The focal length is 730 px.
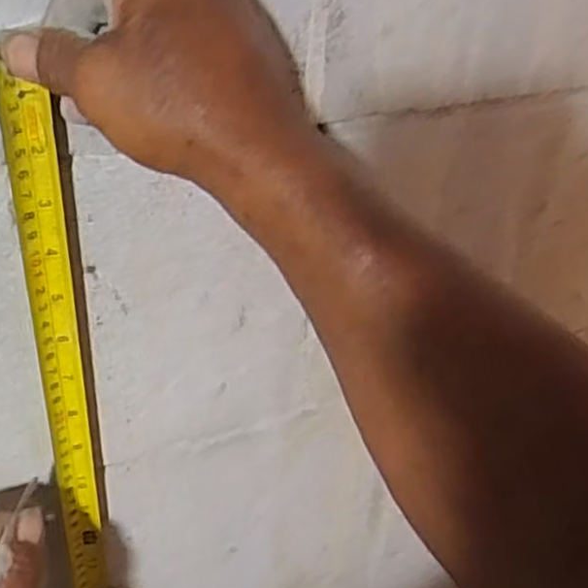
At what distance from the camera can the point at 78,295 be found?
1.217ft

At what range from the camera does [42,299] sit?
35.3 centimetres

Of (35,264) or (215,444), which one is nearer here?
(35,264)

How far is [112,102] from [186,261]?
15.4cm

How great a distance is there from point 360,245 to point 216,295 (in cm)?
19.2

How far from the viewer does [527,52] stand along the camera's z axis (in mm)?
450

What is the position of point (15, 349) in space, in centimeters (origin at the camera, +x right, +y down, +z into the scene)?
(-14.7, 2.9, 36.9)

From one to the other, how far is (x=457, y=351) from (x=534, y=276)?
345 millimetres

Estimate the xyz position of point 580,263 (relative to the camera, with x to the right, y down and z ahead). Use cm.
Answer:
(20.8, -2.0, 57.4)

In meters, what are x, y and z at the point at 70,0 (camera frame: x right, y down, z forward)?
(-0.087, -0.112, 0.282)

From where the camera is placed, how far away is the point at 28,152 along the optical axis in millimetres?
318

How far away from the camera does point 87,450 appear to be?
1.349 ft

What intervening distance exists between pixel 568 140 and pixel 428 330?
0.326 m

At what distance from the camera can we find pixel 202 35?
0.831 feet

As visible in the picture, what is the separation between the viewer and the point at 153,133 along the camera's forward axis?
0.255 metres

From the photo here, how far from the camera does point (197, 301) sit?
41.6cm

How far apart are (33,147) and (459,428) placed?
0.216 meters

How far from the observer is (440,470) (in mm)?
230

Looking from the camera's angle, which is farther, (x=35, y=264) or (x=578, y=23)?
(x=578, y=23)

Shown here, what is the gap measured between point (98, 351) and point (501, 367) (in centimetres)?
24.2
